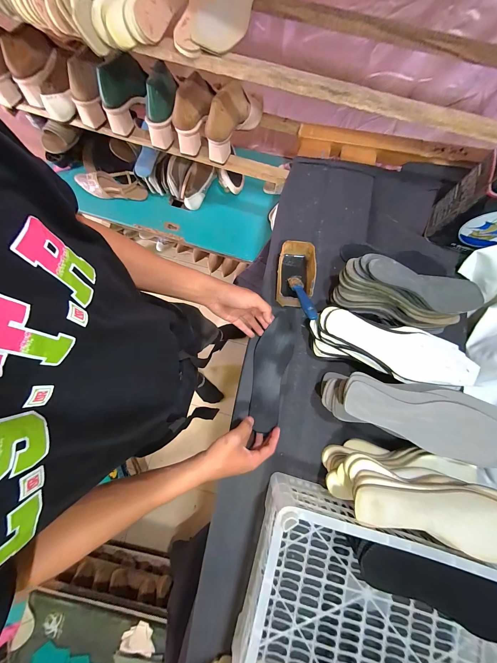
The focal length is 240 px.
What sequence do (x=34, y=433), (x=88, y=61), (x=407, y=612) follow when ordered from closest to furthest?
(x=34, y=433)
(x=407, y=612)
(x=88, y=61)

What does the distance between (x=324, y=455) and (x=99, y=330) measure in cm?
46.4

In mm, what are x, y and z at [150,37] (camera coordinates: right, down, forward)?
(-175, -528, 438)

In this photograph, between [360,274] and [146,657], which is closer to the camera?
[360,274]

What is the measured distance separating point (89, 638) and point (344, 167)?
1400 mm

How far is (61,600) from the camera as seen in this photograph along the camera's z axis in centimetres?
66.9

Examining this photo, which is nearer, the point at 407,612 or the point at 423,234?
the point at 407,612

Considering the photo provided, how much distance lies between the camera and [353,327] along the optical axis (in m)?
0.47

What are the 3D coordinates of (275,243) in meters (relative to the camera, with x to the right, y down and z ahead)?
(0.065, -0.215, 0.595)

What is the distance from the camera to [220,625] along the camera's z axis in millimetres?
456

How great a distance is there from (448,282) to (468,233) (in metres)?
0.12

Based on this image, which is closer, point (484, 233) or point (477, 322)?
point (484, 233)

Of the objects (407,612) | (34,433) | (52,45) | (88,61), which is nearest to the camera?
(34,433)

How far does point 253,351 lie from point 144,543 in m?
1.29

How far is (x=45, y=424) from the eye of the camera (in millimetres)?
186

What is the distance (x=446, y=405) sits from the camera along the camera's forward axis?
0.40m

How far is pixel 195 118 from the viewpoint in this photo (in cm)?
58.1

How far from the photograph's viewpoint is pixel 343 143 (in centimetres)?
61.9

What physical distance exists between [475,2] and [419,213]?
1.755ft

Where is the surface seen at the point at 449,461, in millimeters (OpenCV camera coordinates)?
(358, 232, 433)

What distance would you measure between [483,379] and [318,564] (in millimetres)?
537

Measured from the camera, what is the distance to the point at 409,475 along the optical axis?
0.43 meters

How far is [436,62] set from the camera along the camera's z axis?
0.68 m
